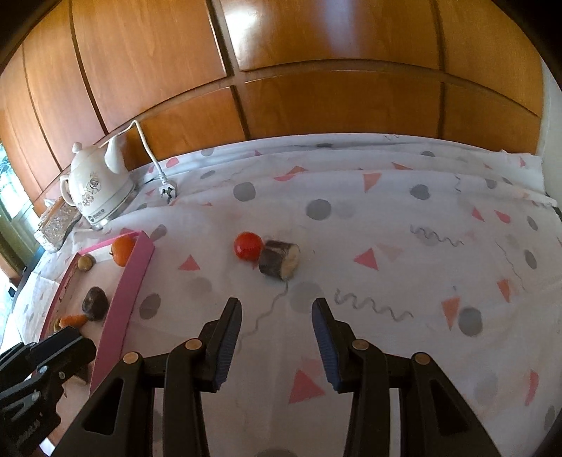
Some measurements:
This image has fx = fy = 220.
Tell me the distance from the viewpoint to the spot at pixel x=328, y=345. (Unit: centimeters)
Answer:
It's roughly 8.0 centimeters from the lens.
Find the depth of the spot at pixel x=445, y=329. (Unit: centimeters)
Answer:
12.5 centimeters or so.
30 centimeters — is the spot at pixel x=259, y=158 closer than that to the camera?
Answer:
No
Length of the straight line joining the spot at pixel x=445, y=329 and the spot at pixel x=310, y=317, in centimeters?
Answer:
Approximately 11.7 centimeters.
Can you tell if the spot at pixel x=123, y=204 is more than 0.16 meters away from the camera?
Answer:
Yes
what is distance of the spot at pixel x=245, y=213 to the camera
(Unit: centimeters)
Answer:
Looks like 26.1 centimeters.
